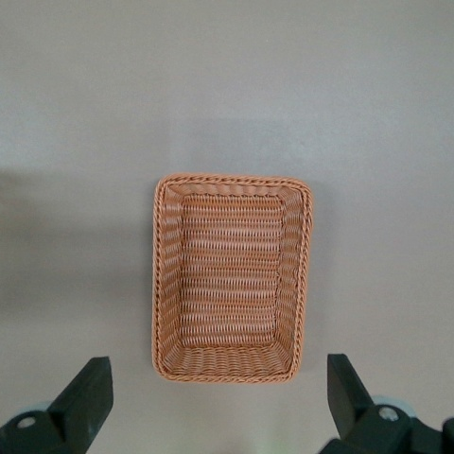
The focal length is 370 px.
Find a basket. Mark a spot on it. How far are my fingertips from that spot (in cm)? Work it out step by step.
Where the fingertips would meet: at (220, 361), depth ≈ 16.4 cm
Basket: at (231, 274), depth ≈ 63.8 cm
Ahead = object depth - fingertip depth = 63.8 - 16.4 = 47.4 cm
Right of the fingertips ≈ -1.2 cm
Down from the fingertips ≈ 2.1 cm
Distance = sqrt(ahead^2 + right^2 + down^2) = sqrt(47.4^2 + (-1.2)^2 + 2.1^2) = 47.5 cm
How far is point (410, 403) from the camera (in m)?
0.69
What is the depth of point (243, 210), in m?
0.62
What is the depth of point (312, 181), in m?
0.62
